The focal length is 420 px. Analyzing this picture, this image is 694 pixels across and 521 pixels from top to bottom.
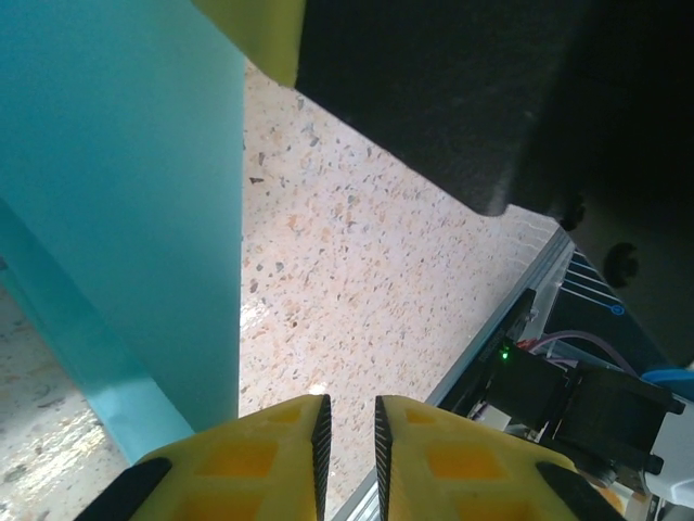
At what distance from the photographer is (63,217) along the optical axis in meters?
0.072

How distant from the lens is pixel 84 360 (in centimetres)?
8.4

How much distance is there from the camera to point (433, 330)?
0.256m

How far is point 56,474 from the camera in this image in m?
0.090

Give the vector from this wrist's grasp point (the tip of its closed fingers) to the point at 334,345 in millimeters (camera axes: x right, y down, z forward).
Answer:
(-6, 0, 74)

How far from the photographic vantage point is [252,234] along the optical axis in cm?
10.9

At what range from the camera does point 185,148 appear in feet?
0.279

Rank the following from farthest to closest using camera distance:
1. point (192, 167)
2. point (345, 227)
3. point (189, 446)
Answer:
point (345, 227) → point (192, 167) → point (189, 446)

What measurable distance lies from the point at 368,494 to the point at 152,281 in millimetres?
247

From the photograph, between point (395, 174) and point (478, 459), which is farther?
point (395, 174)

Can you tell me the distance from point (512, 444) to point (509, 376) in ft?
1.126

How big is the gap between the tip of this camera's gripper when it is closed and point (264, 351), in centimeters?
4.7

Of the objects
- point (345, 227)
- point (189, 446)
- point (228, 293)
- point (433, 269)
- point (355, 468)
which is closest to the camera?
point (189, 446)

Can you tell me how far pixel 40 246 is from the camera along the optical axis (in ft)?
0.233

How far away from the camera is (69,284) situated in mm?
77

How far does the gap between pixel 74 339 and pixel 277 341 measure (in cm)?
6.3

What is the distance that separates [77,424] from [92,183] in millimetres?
53

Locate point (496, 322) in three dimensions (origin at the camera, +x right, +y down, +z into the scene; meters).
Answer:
(0.140, 0.059, 0.394)

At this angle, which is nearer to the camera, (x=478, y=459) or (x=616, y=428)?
(x=478, y=459)

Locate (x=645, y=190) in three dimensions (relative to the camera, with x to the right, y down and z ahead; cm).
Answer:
(4.0, -0.9, 5.6)

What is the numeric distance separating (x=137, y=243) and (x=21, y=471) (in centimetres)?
5.1

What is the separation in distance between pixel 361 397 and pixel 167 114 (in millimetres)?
166

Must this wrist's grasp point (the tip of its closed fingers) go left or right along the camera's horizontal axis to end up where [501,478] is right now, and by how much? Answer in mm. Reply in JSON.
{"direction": "right", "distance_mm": 21}

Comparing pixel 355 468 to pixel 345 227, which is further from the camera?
pixel 355 468

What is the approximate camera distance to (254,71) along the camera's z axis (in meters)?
0.090

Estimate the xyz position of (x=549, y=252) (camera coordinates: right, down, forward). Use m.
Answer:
(0.228, -0.009, 0.474)

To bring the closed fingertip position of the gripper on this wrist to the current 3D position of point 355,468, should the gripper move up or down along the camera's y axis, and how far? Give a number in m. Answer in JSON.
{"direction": "down", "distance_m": 0.086}
